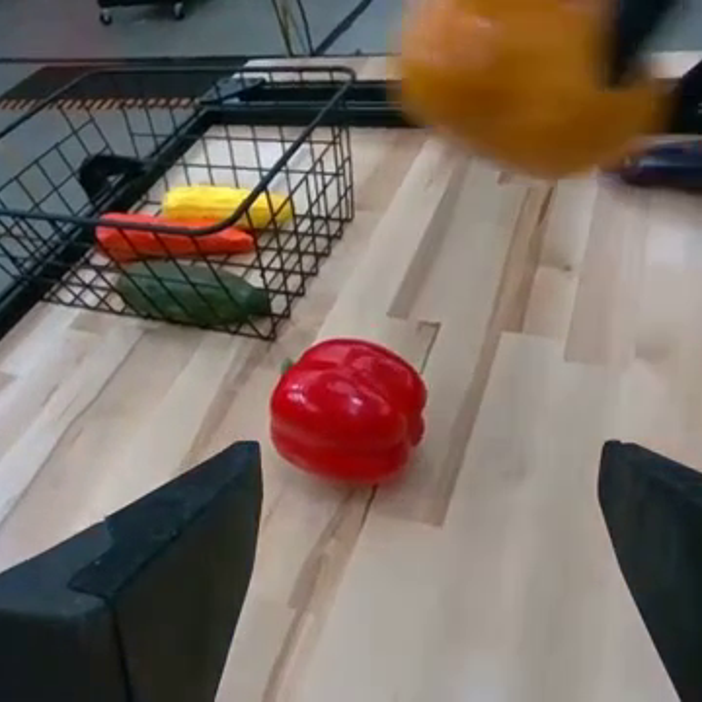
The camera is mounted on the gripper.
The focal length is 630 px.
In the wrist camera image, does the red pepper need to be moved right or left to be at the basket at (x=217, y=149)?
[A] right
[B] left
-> B
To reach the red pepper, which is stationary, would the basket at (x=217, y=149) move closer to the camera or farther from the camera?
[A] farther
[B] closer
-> B
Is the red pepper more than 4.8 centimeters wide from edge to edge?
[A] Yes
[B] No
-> A
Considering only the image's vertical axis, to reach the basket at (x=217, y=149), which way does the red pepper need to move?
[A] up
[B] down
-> A
